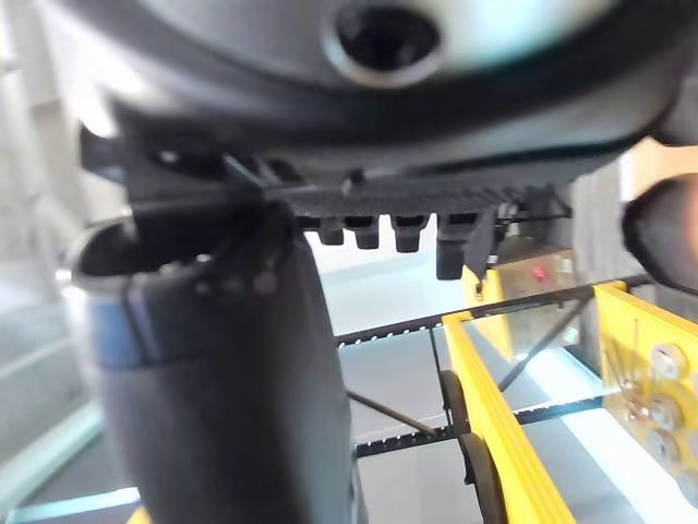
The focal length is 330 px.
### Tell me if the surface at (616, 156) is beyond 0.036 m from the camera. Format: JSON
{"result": true}

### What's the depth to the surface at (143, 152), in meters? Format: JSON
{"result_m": 0.052}

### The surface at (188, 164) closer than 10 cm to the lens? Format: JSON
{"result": true}

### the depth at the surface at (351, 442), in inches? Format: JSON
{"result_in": 3.4}

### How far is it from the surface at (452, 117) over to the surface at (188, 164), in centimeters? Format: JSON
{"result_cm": 4.2}

